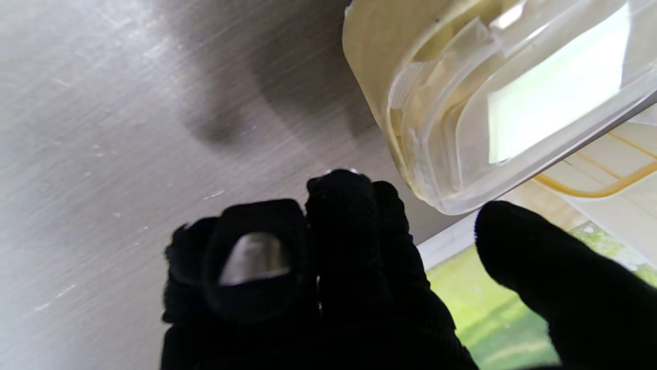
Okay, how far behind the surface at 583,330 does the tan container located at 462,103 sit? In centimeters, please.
3 centimetres
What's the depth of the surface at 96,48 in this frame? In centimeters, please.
10 centimetres
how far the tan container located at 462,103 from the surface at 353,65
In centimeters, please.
5 centimetres
